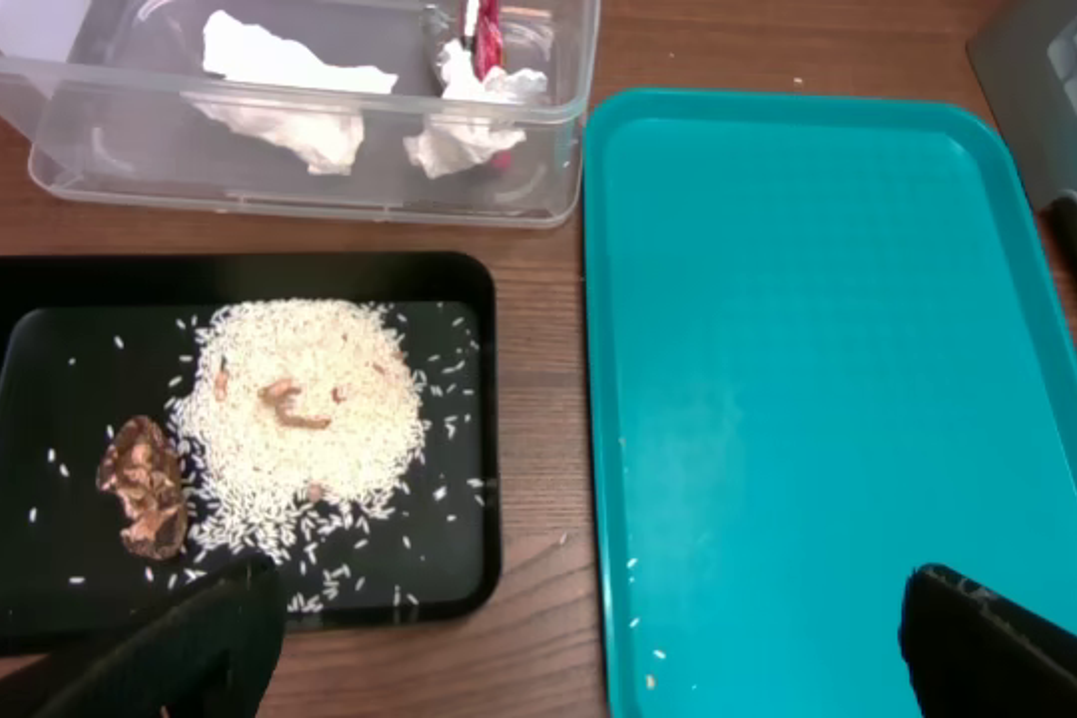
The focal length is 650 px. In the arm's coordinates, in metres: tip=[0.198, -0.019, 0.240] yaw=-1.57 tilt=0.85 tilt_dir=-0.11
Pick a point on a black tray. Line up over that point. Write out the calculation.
Black tray: pixel (46, 306)
Where the gripper would land: (532, 612)
Error right in the picture ≈ -0.269 m
Error up in the picture ≈ 0.150 m
Picture right, in the arm's axes = (cos(yaw), sin(yaw)) = (cos(-1.57), sin(-1.57)) = (0.001, -1.000)
Picture up, in the arm's axes = (-sin(yaw), cos(yaw)) = (1.000, 0.001)
Move = error right · picture right + error up · picture up = -0.269 · (0.001, -1.000) + 0.150 · (1.000, 0.001) = (0.150, 0.269) m
New position = tip + move = (0.198, -0.019) + (0.150, 0.269) = (0.348, 0.250) m
Length of the move = √(0.150² + 0.269²) = 0.308 m
Lined up already (within 0.02 m)? 0.308 ≥ 0.02, so no
